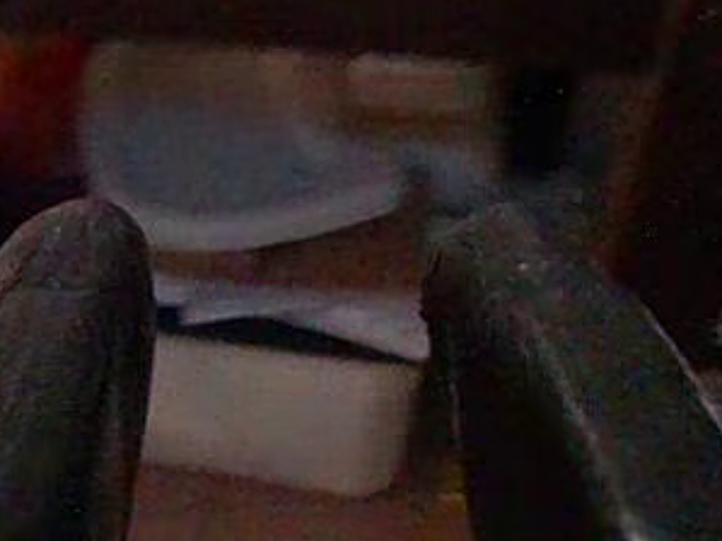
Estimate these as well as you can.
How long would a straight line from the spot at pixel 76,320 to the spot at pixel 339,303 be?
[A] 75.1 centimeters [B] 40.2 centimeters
A
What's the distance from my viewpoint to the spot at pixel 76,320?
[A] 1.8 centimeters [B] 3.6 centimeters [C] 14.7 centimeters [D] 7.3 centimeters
D
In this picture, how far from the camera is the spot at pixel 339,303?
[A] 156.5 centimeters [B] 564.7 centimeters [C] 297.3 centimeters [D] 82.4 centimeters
D
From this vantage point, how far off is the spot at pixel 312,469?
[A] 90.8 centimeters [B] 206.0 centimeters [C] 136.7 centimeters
A
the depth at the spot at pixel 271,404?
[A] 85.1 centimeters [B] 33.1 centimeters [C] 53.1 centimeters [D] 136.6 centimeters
A
